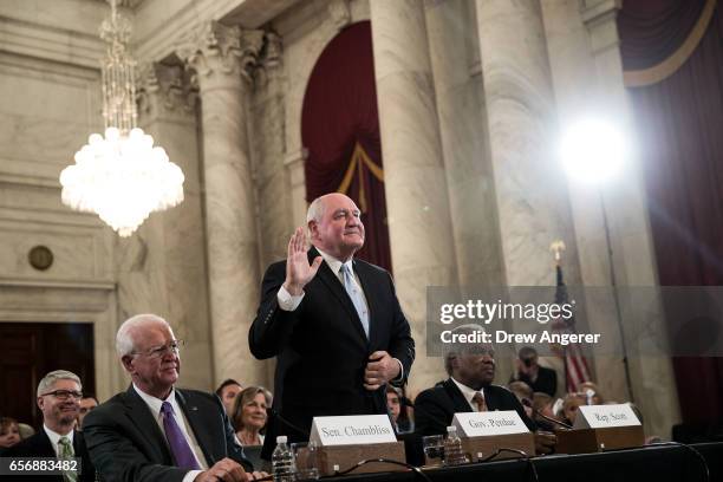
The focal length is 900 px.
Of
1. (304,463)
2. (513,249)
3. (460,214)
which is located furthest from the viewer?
(460,214)

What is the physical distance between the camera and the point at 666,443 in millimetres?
3582

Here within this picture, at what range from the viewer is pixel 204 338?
13453mm

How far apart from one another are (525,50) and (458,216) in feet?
7.60

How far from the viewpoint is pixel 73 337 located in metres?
13.4

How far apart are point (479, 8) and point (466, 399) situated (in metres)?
5.46

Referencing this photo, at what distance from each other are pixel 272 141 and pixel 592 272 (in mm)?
6152

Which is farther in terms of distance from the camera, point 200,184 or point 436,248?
point 200,184

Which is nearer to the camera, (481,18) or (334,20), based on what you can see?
(481,18)

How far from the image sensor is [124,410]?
3.41 metres

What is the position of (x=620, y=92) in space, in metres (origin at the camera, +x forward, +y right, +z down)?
(9.17, 2.65, -1.52)

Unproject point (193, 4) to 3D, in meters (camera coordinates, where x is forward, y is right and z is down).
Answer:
(13.20, -2.48, -3.49)

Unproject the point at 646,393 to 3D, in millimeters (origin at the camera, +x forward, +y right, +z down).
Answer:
(8789, 2798, 1501)

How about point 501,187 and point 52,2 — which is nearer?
point 501,187

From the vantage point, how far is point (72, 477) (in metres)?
4.57

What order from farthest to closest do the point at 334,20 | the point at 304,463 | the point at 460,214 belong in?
1. the point at 334,20
2. the point at 460,214
3. the point at 304,463

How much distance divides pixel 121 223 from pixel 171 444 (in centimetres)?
689

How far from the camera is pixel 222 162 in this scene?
1260 cm

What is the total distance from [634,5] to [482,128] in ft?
7.17

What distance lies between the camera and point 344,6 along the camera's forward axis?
12289 mm

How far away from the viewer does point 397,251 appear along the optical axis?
380 inches

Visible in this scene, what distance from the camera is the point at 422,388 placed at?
365 inches

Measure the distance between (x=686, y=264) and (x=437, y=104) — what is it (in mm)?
3533
